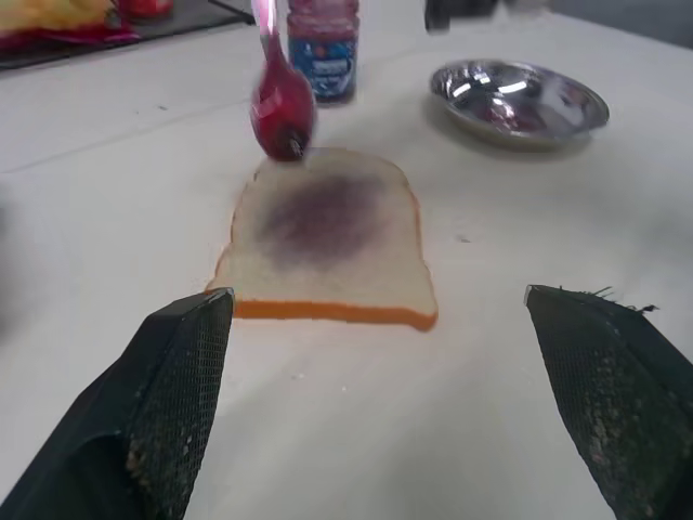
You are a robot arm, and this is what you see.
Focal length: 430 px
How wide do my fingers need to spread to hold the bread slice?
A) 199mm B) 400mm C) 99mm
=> C)
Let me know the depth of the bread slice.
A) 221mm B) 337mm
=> A)
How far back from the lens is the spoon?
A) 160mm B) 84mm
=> A)
